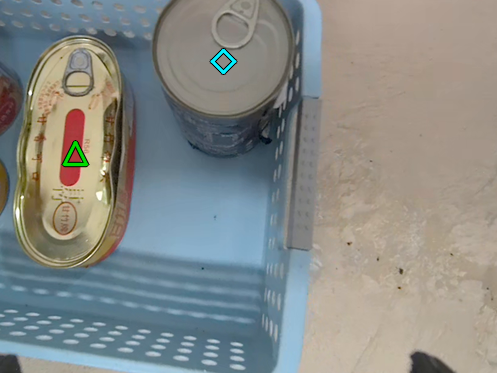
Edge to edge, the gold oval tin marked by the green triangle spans 8 centimetres.
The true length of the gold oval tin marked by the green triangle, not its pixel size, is 15 centimetres.
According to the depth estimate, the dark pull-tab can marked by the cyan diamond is 22 centimetres from the camera.
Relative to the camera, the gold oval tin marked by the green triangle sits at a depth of 28 centimetres.
